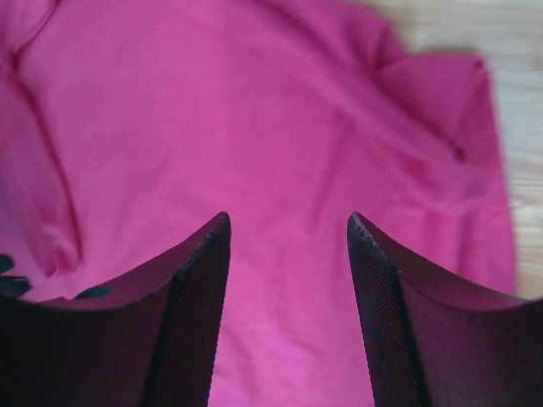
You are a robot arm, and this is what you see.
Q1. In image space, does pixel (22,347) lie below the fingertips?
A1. Yes

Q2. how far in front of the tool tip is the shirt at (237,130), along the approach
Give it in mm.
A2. Approx. 99 mm

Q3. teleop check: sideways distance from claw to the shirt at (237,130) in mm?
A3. Left by 34 mm

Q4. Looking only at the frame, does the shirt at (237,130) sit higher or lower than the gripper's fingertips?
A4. Higher

